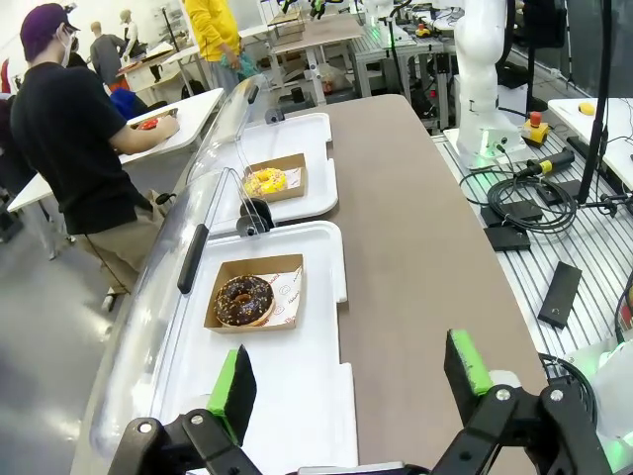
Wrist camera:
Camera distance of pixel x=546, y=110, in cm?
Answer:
255.1 cm
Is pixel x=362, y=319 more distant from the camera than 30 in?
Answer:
No
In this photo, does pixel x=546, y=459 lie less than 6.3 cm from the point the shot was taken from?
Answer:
No
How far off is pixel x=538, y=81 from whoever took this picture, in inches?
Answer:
119.4 in
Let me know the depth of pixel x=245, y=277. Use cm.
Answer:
55.4 cm
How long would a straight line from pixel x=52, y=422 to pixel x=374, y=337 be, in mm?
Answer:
1911 mm
